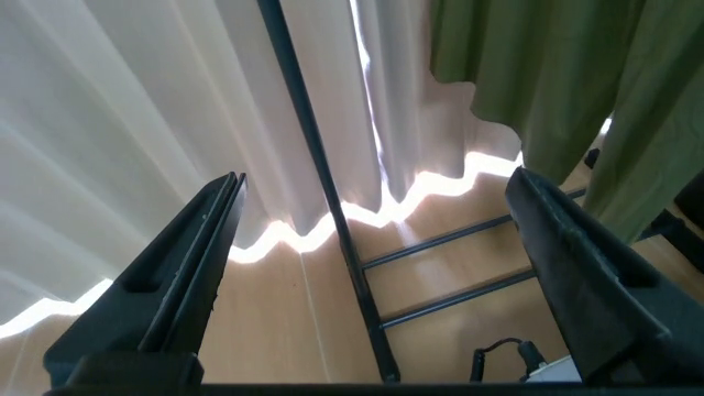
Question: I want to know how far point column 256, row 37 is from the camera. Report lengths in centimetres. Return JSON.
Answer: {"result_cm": 57.1}

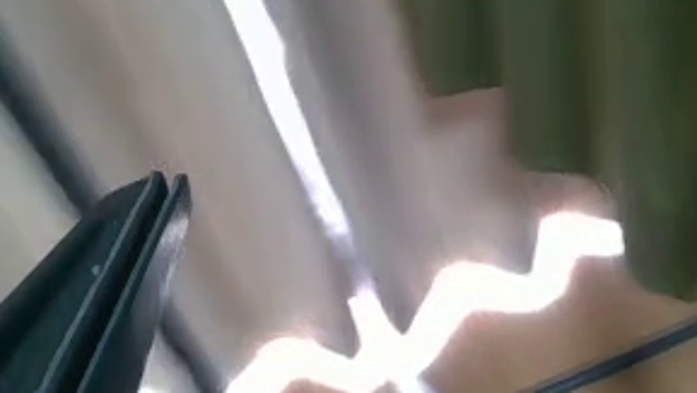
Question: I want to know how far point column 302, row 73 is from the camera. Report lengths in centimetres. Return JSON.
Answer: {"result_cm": 69.8}

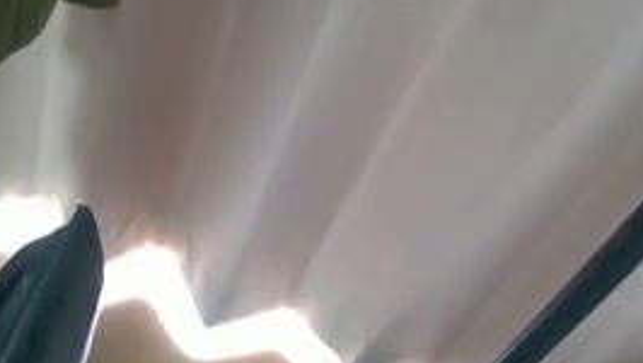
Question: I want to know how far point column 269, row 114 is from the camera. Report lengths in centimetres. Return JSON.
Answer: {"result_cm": 71.7}

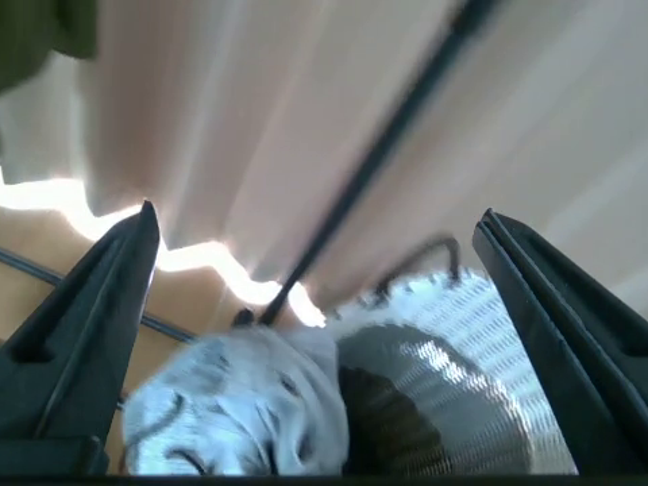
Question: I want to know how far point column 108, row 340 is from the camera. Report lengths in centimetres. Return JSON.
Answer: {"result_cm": 11.6}

